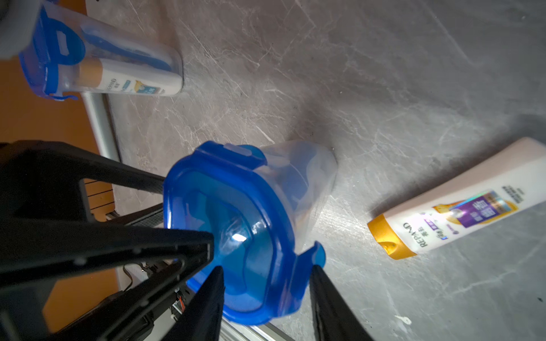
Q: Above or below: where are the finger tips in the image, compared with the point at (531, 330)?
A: In the image, the finger tips are above the point at (531, 330).
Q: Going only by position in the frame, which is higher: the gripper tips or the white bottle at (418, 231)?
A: The white bottle at (418, 231) is higher in the frame.
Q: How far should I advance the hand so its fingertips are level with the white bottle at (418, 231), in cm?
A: 5.7cm forward.
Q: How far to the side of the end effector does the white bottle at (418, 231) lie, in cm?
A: For the white bottle at (418, 231): 12.4cm to the right.
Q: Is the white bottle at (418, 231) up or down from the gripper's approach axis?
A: In the tool frame, the vertical direction toward the white bottle at (418, 231) is down.
